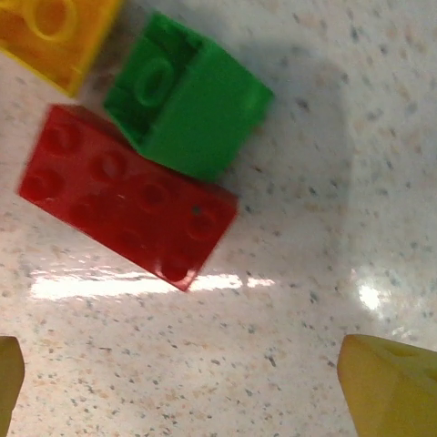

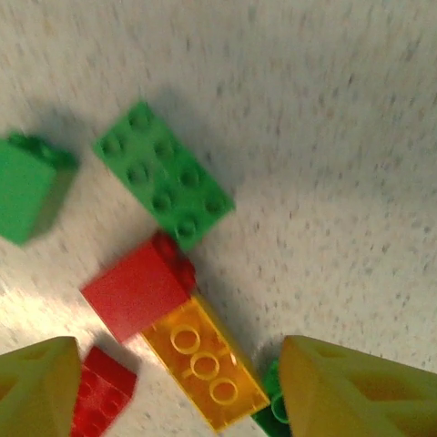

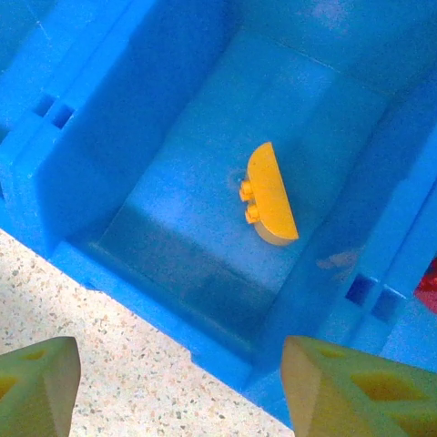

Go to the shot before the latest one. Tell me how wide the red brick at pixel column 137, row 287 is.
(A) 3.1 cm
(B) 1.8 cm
A
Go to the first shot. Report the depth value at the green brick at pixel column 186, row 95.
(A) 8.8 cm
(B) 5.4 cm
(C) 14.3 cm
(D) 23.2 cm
A
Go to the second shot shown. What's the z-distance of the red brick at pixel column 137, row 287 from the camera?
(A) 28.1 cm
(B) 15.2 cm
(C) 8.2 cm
B
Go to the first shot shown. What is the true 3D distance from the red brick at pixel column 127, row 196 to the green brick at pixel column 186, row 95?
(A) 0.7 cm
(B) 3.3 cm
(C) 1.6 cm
B
